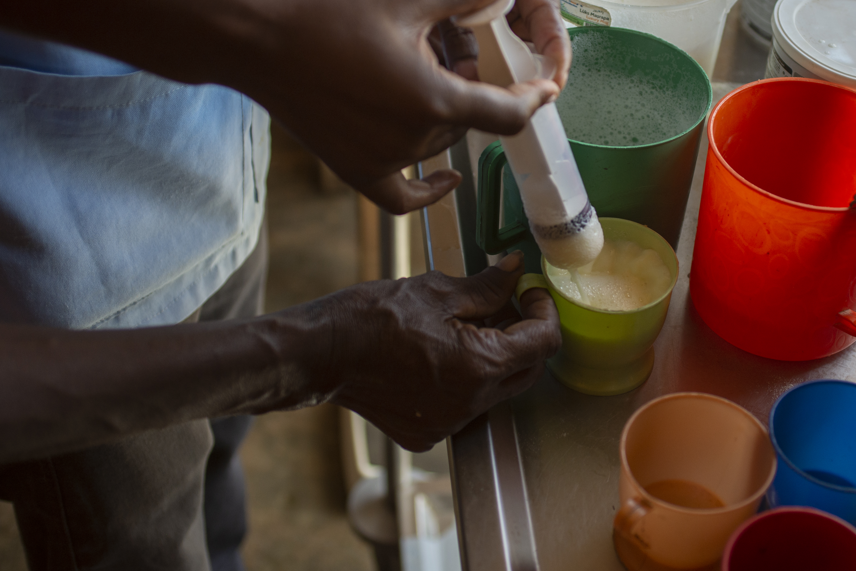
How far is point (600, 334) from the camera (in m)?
0.824
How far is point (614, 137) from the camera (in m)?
0.849
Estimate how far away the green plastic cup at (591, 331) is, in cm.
85.7
